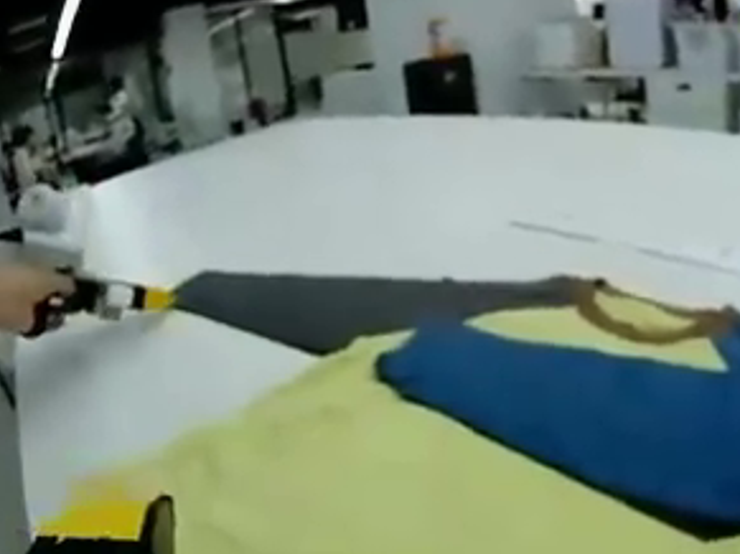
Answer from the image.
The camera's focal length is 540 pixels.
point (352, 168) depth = 1.044 m.
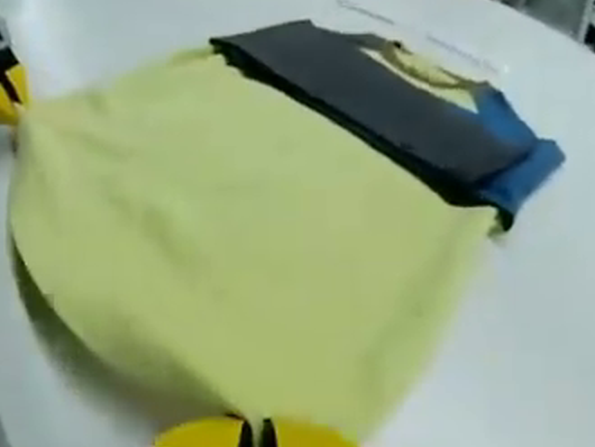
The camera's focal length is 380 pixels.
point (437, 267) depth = 0.190 m.
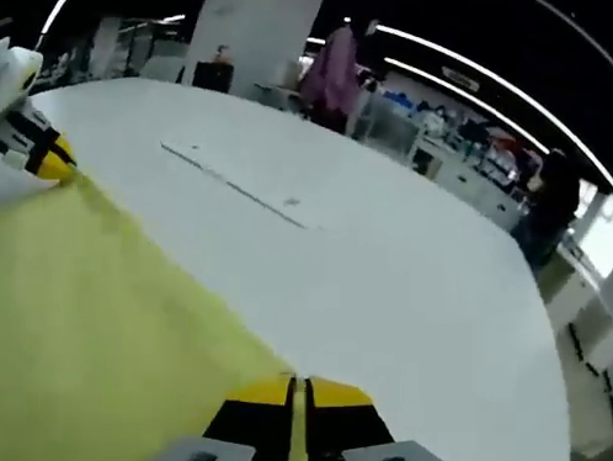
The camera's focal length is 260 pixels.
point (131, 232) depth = 0.181 m.
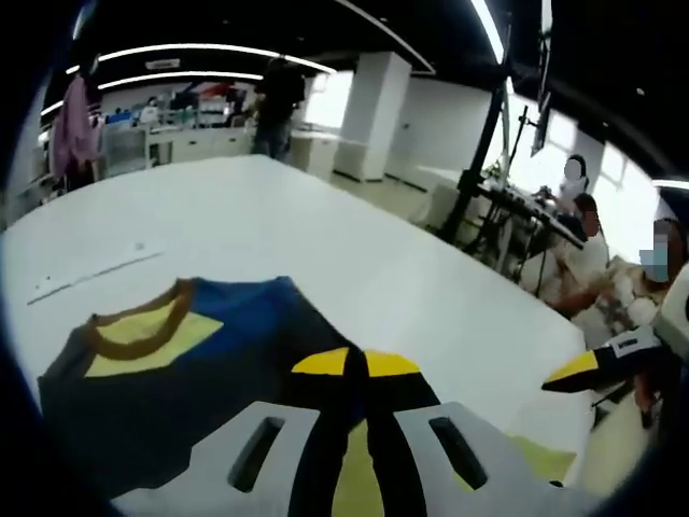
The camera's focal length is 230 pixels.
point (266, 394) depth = 0.125 m.
